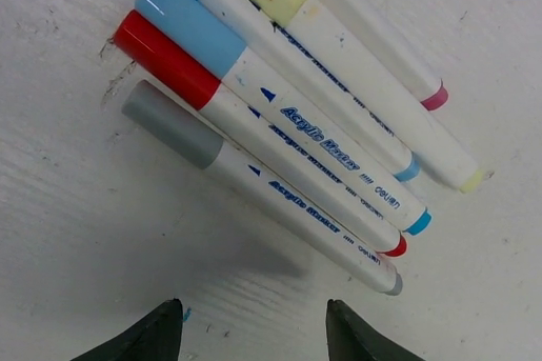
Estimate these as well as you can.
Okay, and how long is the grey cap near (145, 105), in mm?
about 31 mm
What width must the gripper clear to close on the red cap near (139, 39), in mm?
about 11 mm
